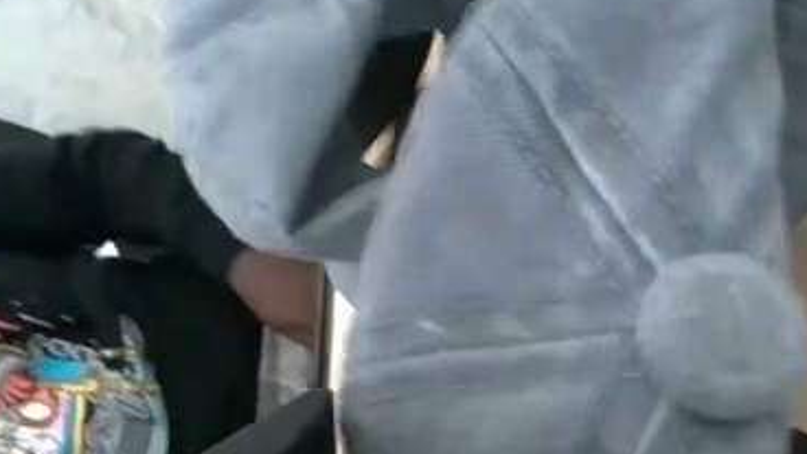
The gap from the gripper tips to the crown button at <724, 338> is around 1.6in.
